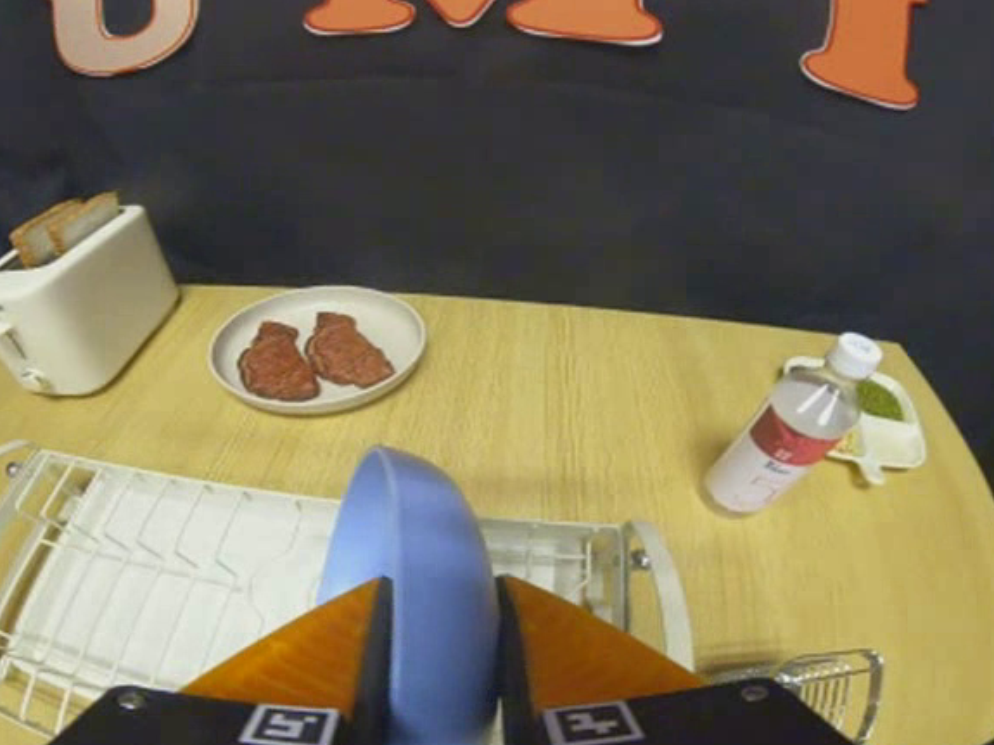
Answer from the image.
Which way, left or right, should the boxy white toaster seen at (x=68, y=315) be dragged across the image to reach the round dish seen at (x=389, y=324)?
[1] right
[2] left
[1]
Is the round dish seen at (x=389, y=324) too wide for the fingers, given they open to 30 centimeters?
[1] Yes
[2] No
[2]
